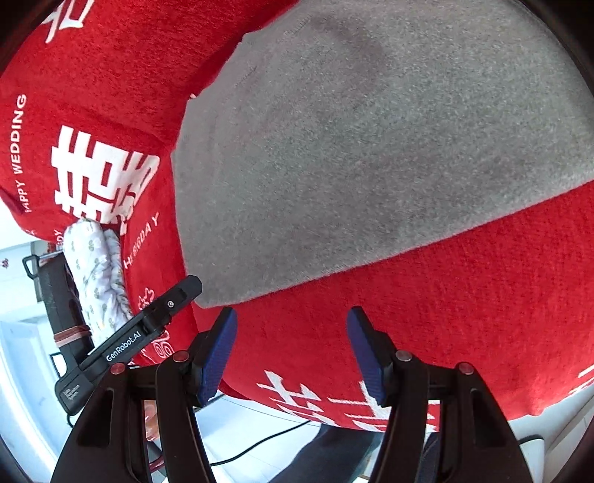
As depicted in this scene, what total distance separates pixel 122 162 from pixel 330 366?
1.732 feet

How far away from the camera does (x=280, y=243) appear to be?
16.6 centimetres

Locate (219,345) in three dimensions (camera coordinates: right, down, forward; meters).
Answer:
(-0.031, 0.039, 0.088)

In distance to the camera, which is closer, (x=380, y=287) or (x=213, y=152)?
(x=380, y=287)

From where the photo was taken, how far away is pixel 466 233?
98 mm

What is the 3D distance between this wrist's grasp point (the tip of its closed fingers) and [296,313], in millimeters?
45

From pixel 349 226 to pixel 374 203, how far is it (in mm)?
21

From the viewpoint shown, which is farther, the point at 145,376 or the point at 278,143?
the point at 278,143

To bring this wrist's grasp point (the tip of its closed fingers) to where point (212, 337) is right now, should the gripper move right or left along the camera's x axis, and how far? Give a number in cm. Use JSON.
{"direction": "left", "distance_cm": 3.5}

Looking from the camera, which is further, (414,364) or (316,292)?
(316,292)

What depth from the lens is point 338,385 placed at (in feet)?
0.538

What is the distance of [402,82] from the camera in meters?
0.095

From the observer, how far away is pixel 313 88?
13.2cm

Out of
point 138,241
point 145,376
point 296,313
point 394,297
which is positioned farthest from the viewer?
point 138,241

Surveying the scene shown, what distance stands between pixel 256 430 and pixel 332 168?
4.619 feet

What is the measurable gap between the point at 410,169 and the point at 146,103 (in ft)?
1.251

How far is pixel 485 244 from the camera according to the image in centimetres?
9.1

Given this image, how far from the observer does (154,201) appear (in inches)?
16.13

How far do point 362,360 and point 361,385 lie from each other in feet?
0.289

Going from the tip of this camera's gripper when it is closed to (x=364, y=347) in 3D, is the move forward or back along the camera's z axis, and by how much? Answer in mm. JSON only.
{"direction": "back", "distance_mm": 43}

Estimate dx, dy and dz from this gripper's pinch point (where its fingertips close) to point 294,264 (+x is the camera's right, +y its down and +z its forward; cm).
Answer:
(0.0, -2.8, 3.0)

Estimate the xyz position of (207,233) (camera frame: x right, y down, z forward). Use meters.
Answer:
(-0.086, -0.019, 0.220)

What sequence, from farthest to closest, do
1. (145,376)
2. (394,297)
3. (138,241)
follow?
(138,241)
(394,297)
(145,376)

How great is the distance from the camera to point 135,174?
1.391 ft

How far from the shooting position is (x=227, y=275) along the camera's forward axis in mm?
208

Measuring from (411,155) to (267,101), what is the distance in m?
0.125

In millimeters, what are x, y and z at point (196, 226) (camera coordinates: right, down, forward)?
(-103, -28, 231)
